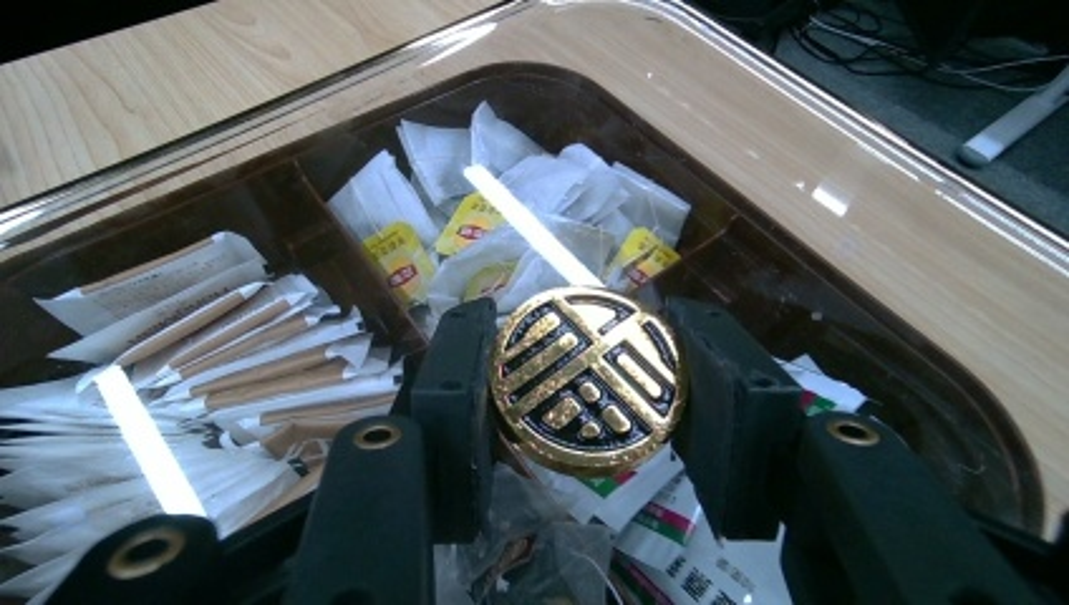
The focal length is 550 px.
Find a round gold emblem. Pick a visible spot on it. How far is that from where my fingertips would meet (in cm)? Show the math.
Where the fingertips would meet: pixel (576, 334), depth ≈ 11.2 cm
Round gold emblem: pixel (588, 384), depth ≈ 8.9 cm
Ahead = object depth − fingertip depth = 8.9 − 11.2 = -2.3 cm
Right of the fingertips ≈ 0.0 cm
Down from the fingertips ≈ 0.7 cm
Distance = √(ahead² + right² + down²) = √((-2.3)² + 0.0² + 0.7²) = 2.4 cm
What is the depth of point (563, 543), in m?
0.14
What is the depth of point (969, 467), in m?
0.17
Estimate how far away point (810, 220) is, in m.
0.29
